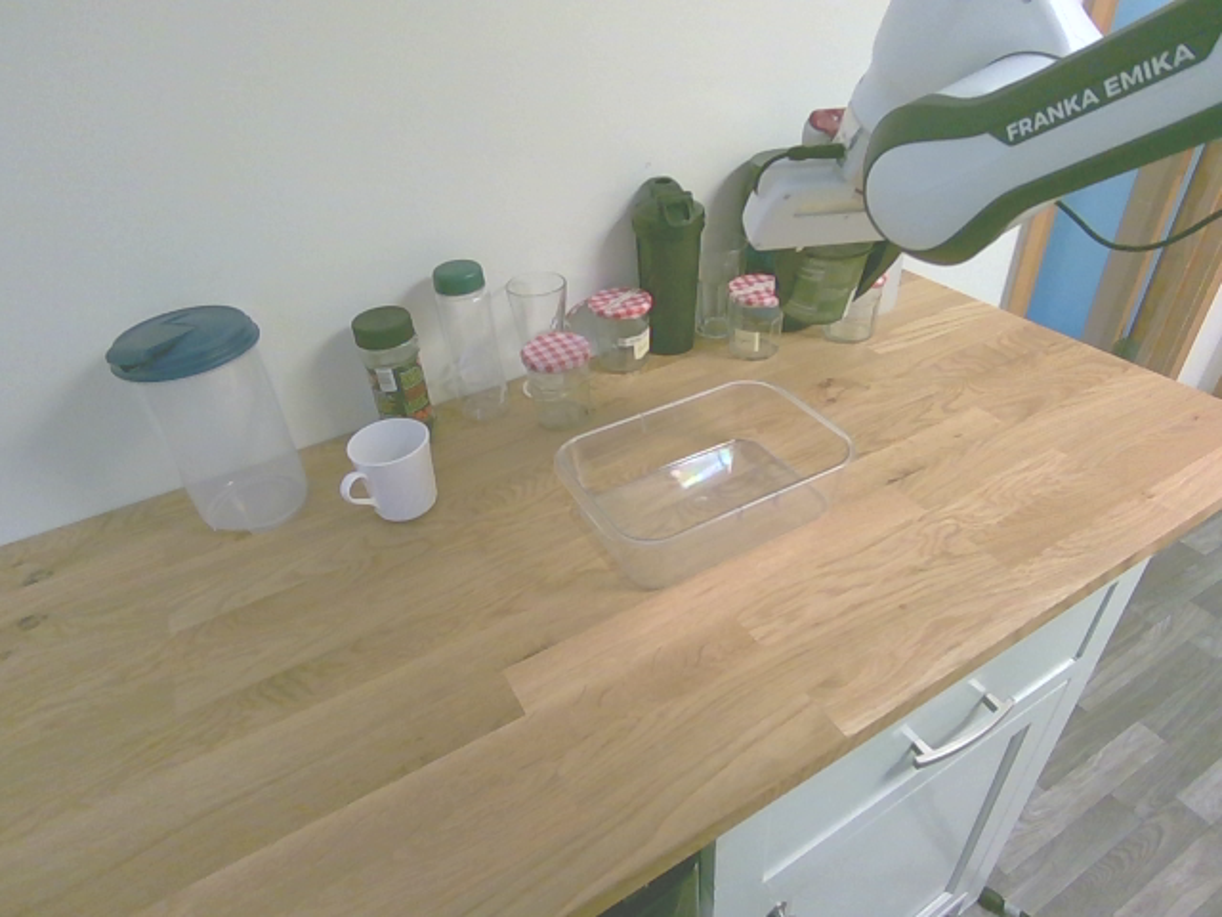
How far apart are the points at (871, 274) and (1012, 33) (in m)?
0.28
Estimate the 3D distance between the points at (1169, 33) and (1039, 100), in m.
0.06
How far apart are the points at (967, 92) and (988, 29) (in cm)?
6.7
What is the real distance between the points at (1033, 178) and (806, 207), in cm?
24.1
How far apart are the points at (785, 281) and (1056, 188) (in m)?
0.33
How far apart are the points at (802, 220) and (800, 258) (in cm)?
6.1
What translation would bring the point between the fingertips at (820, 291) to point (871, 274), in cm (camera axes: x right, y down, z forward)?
4.1, -1.0, -3.1
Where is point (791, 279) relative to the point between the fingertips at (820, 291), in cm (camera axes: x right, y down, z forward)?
-3.9, -0.1, -4.4
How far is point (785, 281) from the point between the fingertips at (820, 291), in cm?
6.2
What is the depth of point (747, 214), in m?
0.65
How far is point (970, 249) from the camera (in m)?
0.45
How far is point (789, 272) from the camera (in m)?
0.70
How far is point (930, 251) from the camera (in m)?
0.46
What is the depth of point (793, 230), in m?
0.64
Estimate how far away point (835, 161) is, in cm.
59.3
